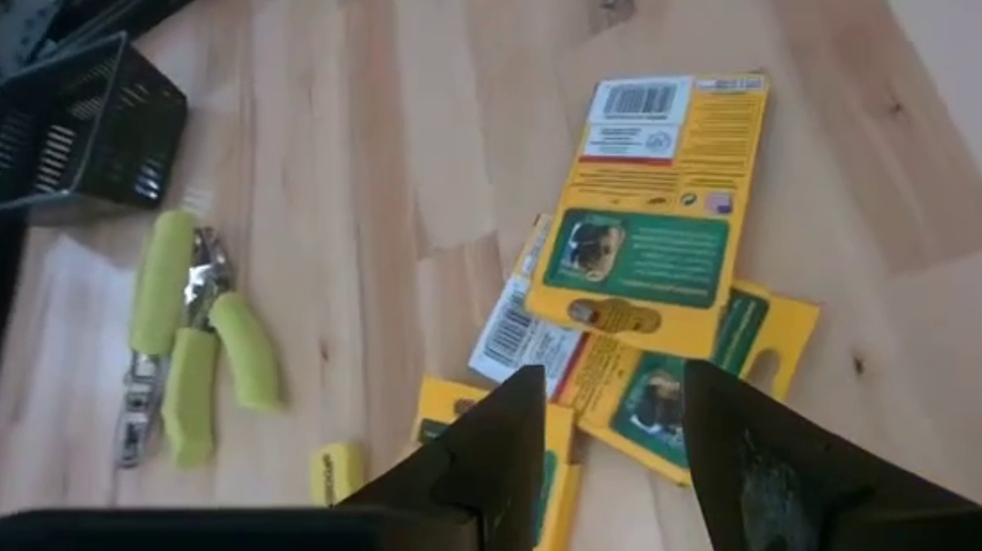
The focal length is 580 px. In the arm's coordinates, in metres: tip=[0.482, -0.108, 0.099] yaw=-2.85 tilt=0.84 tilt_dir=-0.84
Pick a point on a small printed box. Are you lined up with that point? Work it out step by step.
Small printed box: at (630, 279)
Where the gripper would land, going straight down: (727, 445)
Offset right in the picture ≈ -0.023 m
Offset up in the picture ≈ 0.055 m
Picture right, in the arm's axes = (cos(yaw), sin(yaw)) = (cos(-2.85), sin(-2.85)) = (-0.958, -0.287)
Picture up, in the arm's axes = (-sin(yaw), cos(yaw)) = (0.287, -0.958)
Move = offset right × picture right + offset up × picture up = -0.023 × (-0.958, -0.287) + 0.055 × (0.287, -0.958) = (0.038, -0.046) m
Target = tip + move = (0.482, -0.108) + (0.038, -0.046) = (0.520, -0.154) m
Length of the move = √(0.038² + (-0.046)²) = 0.060 m
Lined up (within 0.02 m)? 0.060 ≥ 0.02, so no
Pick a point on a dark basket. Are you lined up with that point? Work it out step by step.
Dark basket: at (93, 154)
Where the gripper would land, going straight down: (727, 445)
Offset right in the picture ≈ -0.334 m
Offset up in the picture ≈ 0.174 m
Picture right, in the arm's axes = (cos(yaw), sin(yaw)) = (cos(-2.85), sin(-2.85)) = (-0.958, -0.287)
Picture up, in the arm's axes = (-sin(yaw), cos(yaw)) = (0.287, -0.958)
Move = offset right × picture right + offset up × picture up = -0.334 × (-0.958, -0.287) + 0.174 × (0.287, -0.958) = (0.370, -0.071) m
Target = tip + move = (0.482, -0.108) + (0.370, -0.071) = (0.852, -0.179) m
Length of the move = √(0.370² + (-0.071)²) = 0.377 m
Lined up (within 0.02 m)? 0.377 ≥ 0.02, so no
